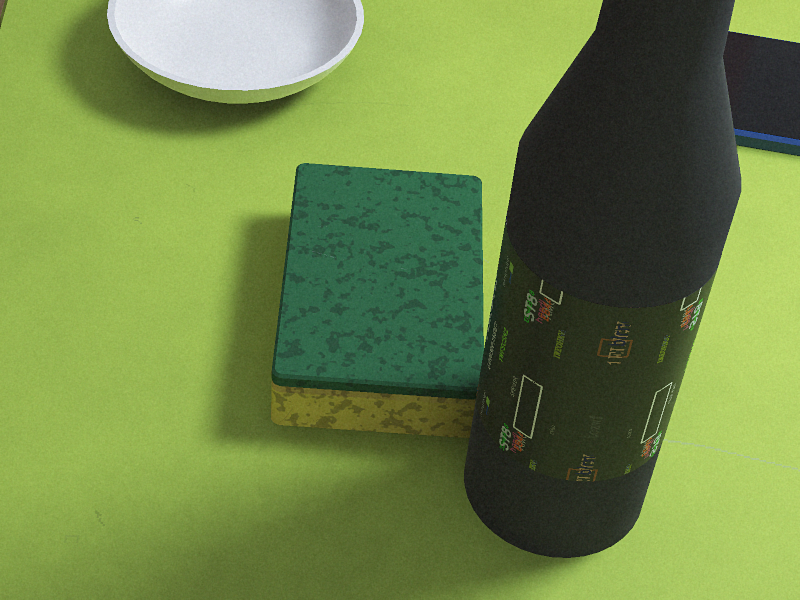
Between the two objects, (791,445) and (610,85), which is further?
(791,445)

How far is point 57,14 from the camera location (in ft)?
2.15

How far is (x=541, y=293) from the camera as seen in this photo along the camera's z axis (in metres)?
0.40

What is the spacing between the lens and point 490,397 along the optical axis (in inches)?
17.60

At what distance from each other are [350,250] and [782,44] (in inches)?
9.96

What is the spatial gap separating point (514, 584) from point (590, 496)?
39 millimetres

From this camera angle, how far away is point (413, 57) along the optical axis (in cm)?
65.3

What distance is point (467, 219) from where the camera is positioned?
542 mm

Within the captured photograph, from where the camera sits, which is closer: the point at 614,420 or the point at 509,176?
the point at 614,420

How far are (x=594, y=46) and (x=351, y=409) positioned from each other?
173mm

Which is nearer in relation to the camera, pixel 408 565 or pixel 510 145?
pixel 408 565

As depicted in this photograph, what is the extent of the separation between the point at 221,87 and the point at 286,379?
15.4 centimetres

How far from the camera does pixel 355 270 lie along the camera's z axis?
1.705ft

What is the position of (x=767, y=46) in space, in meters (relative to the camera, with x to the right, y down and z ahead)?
(0.163, -0.113, 0.663)

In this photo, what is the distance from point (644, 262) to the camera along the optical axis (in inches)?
14.97

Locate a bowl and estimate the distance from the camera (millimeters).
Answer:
(236, 44), 643 millimeters

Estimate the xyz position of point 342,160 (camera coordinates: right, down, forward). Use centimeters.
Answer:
(-2.3, -5.6, 60.1)

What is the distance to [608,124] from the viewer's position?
0.36m
